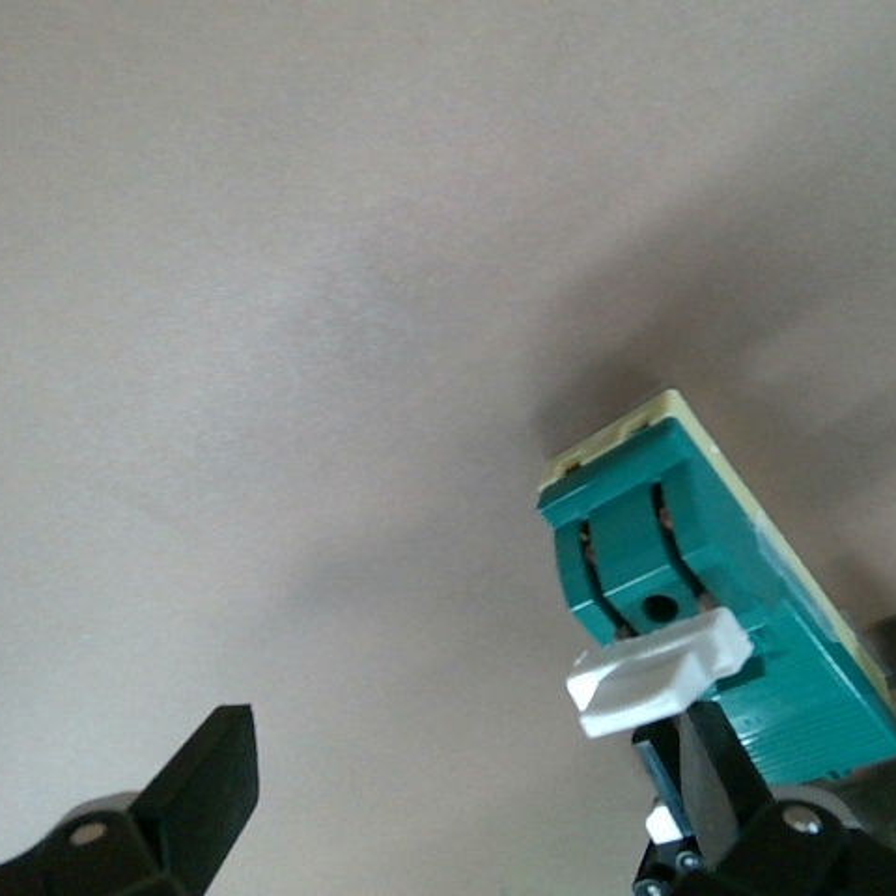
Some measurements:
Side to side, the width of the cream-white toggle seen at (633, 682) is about 1.8 centimetres.
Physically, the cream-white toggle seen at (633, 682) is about 4.1 centimetres in length.
